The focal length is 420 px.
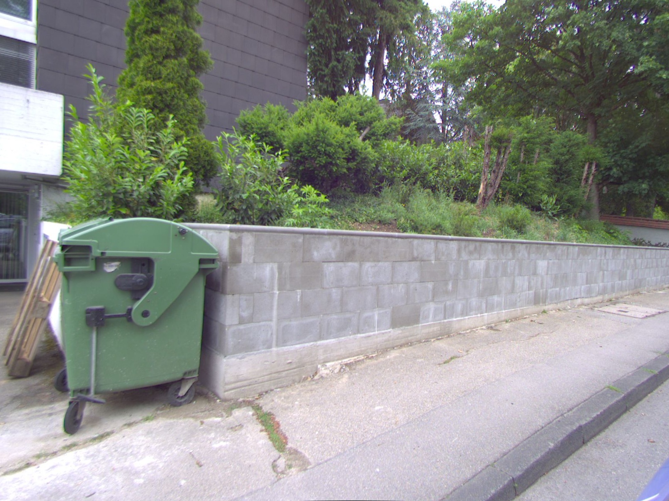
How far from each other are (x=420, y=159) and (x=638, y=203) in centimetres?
1765

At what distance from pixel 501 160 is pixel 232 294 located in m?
8.79

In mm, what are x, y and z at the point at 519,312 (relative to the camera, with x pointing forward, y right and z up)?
(6530, 2981, -958)

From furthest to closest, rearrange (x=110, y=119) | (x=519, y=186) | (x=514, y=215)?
1. (x=519, y=186)
2. (x=514, y=215)
3. (x=110, y=119)

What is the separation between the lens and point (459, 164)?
38.7 feet

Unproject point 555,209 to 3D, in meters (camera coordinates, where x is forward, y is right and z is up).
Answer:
(12.60, 6.91, 1.23)

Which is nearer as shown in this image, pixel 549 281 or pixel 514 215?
pixel 549 281

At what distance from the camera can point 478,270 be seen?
18.8ft

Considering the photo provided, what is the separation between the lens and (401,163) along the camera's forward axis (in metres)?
10.0

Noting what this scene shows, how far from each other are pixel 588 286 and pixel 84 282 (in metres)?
8.68

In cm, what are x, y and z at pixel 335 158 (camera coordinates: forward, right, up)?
(632, 3, 135)

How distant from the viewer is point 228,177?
208 inches

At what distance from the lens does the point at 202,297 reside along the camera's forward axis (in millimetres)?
3321

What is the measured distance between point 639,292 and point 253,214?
9830 mm

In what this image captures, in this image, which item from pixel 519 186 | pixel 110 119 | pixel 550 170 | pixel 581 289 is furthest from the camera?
pixel 550 170

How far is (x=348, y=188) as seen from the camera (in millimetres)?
9294

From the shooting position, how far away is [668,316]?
283 inches

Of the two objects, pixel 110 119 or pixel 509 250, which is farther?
pixel 509 250

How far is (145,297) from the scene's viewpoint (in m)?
3.02

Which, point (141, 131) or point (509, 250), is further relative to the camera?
point (509, 250)

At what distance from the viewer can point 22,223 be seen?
939cm

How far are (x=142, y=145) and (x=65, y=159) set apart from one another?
2.42 feet

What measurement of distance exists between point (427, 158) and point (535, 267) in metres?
5.31
